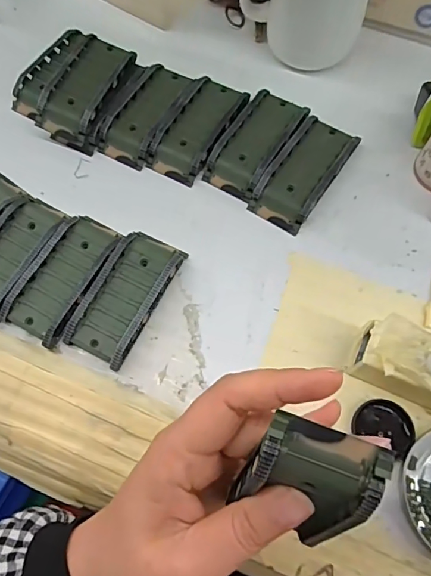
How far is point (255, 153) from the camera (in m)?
0.360
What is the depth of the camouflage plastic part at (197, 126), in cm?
37.8
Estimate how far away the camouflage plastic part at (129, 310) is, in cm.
32.3
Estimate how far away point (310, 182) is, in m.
0.346
